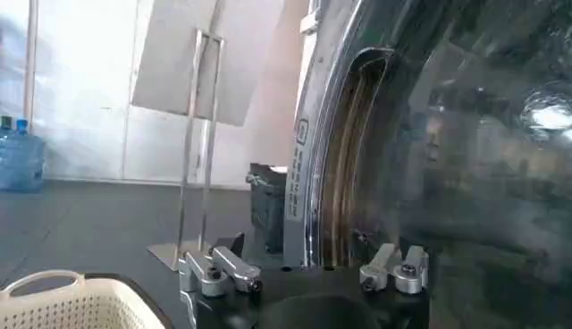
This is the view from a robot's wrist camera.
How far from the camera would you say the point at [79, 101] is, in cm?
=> Approximately 282.7 cm.
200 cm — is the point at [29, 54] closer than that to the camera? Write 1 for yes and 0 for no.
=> 0
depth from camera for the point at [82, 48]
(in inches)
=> Approximately 109.7 in.
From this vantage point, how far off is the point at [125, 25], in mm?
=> Approximately 2926 mm.
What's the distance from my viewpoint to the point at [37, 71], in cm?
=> Approximately 264.4 cm.
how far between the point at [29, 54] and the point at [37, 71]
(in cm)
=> Approximately 14.5 cm.
